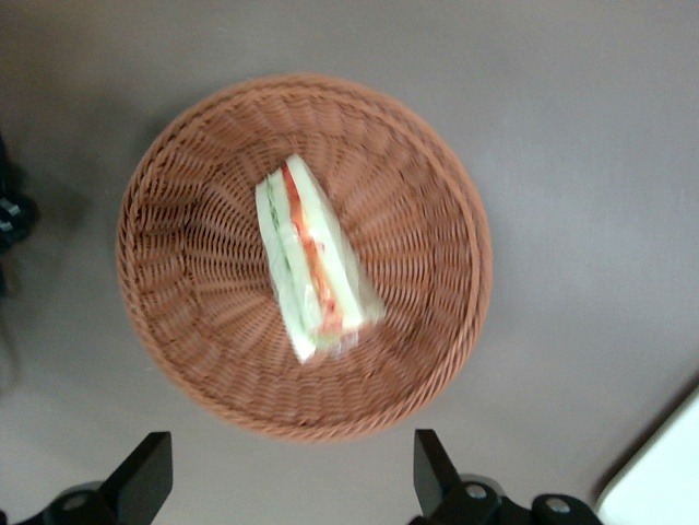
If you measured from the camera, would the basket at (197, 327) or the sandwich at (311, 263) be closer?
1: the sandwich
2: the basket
1
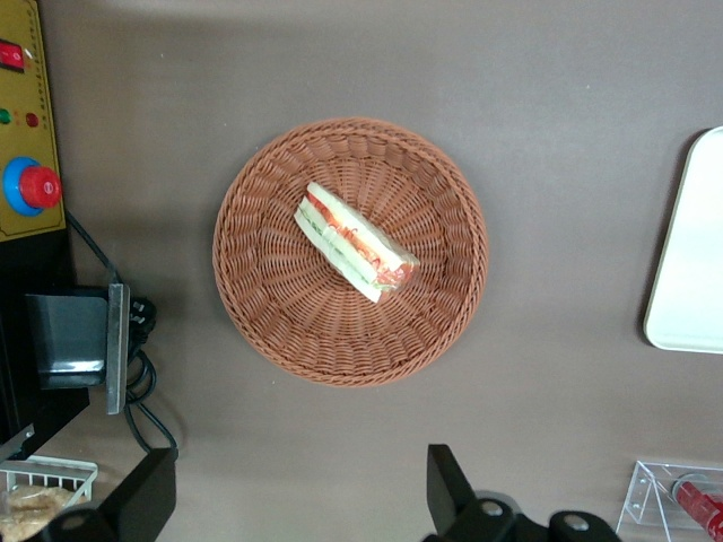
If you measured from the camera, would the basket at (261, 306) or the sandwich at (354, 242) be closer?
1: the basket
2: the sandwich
2
